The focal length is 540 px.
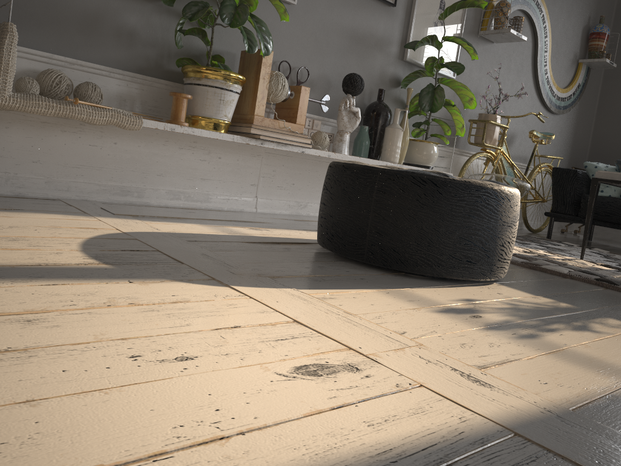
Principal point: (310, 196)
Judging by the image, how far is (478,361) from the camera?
0.99 metres

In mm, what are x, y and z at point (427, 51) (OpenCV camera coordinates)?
(819, -1012, 3745)

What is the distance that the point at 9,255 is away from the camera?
1230 millimetres

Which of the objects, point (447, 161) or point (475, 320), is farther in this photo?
point (447, 161)

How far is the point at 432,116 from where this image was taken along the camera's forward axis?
3.84 metres

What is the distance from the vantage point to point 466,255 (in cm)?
171

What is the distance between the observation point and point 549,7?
4.77 meters

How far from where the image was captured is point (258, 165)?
2983 mm

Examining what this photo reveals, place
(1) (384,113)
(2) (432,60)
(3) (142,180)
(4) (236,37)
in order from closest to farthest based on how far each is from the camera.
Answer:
(3) (142,180)
(4) (236,37)
(1) (384,113)
(2) (432,60)

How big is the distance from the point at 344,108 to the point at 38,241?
201 centimetres

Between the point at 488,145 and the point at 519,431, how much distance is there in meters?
3.50

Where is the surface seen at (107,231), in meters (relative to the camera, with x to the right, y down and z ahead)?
(-0.65, 0.11, 1.72)

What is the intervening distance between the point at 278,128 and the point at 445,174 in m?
1.09

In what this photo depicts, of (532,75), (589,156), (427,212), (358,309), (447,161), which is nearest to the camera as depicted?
(358,309)

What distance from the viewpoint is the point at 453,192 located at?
1.69 m

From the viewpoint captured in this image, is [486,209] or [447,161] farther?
[447,161]

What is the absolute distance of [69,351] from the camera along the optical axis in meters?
0.76

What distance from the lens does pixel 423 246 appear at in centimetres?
170

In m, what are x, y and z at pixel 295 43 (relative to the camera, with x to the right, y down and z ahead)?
(-0.09, -0.86, 3.02)

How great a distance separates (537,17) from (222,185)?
10.9 feet

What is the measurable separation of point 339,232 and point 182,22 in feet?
4.18

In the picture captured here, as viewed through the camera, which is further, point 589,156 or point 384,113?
point 589,156

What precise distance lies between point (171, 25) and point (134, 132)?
21.2 inches
